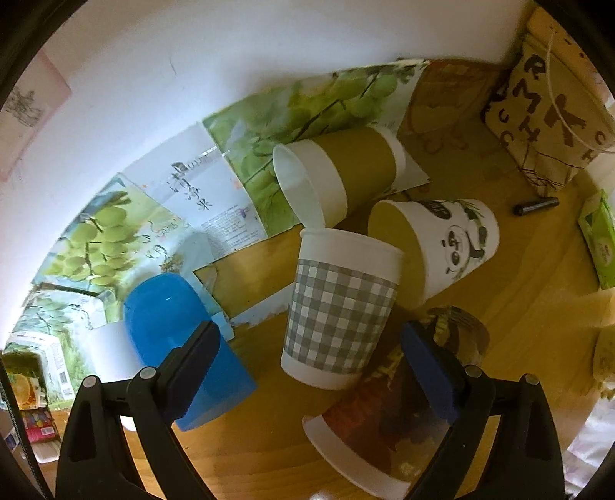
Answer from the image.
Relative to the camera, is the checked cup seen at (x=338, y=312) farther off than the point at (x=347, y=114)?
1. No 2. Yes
1.

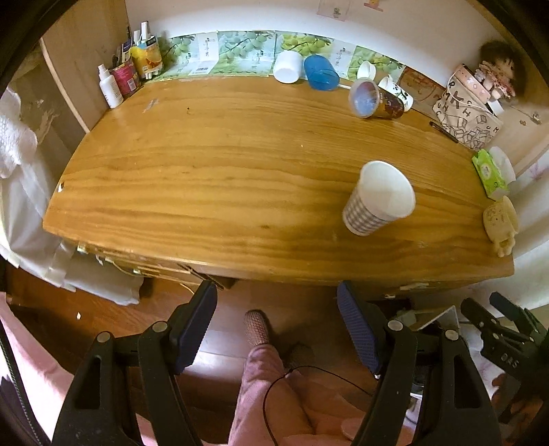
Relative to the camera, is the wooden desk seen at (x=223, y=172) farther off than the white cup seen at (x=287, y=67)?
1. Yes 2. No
2.

